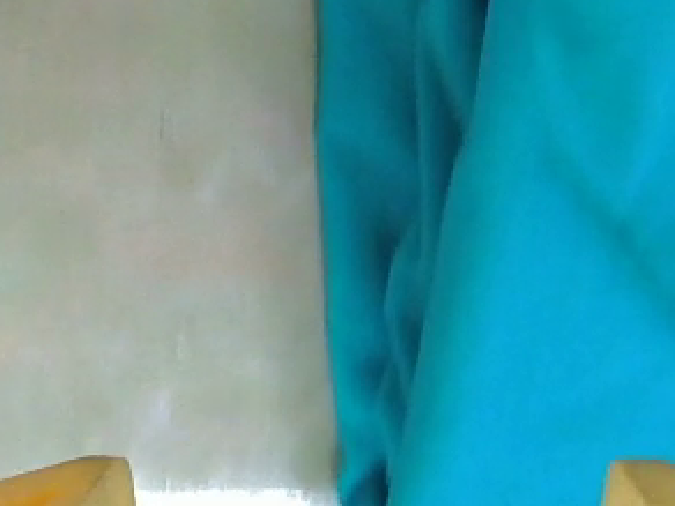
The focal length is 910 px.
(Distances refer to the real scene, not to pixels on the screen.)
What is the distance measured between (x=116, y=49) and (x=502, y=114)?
0.07 meters

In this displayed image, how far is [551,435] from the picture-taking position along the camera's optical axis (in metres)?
0.19

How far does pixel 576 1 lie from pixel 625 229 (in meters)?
0.05

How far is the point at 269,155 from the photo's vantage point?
0.18m

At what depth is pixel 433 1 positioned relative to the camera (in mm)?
159

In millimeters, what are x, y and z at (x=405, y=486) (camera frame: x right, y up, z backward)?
(14, -46, -187)

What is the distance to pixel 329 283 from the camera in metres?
0.20

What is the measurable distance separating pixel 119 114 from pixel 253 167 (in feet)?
0.10

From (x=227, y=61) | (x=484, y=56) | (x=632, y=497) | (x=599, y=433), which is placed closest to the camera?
(x=632, y=497)

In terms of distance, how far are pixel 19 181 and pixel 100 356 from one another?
0.04 metres

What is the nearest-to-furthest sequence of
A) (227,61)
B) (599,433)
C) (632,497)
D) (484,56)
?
(632,497) → (484,56) → (227,61) → (599,433)

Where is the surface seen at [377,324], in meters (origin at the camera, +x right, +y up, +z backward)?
(0.009, -0.015, -0.200)

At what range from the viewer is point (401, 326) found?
18.8 centimetres

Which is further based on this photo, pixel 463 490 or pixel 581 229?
pixel 463 490

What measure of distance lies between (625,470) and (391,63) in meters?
0.11

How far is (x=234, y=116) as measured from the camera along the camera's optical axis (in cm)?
17.7

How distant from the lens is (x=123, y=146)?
16.9 centimetres

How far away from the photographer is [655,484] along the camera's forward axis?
0.277 feet

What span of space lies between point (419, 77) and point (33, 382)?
0.09 m

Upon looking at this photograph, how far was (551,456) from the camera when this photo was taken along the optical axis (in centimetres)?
19.2

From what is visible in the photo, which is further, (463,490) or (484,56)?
(463,490)

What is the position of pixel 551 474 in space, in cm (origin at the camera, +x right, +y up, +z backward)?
(4.5, -4.6, -19.5)

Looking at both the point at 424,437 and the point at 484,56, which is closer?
the point at 484,56
